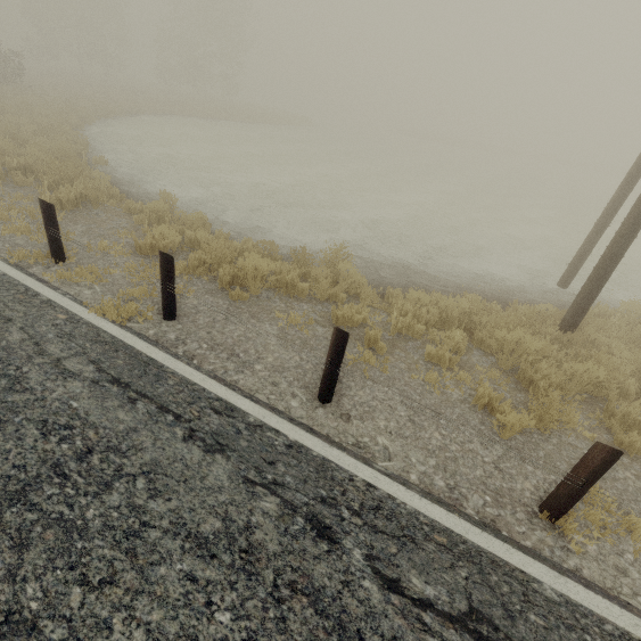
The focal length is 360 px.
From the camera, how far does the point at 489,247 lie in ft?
41.4

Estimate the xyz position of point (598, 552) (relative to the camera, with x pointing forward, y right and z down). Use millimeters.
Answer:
(3376, 2516, 2111)

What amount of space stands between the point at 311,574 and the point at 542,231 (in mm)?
18094

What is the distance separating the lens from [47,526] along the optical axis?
245 cm

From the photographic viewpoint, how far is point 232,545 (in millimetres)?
2609

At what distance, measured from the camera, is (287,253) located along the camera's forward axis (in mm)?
8773

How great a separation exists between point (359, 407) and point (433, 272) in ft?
19.6

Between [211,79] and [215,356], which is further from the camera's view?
[211,79]

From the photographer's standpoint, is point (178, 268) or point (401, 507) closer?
point (401, 507)

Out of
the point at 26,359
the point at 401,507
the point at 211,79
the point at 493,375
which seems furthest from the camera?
the point at 211,79

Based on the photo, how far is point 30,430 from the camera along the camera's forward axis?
3.05 metres

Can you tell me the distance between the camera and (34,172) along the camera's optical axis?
9.54 meters

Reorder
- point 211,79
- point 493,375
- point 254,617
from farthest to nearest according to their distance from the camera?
point 211,79
point 493,375
point 254,617

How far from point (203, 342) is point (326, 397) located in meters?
1.86

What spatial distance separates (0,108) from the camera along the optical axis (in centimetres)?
1508

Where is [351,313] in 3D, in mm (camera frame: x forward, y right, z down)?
(5829, 479, -107)

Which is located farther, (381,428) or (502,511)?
(381,428)

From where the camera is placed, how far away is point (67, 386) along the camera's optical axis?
3563mm

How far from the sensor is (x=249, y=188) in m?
13.9

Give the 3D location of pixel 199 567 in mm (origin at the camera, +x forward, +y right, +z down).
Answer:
(2443, -830, 1693)

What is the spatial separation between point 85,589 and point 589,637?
3.44 meters

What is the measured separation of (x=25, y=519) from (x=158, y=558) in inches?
38.9
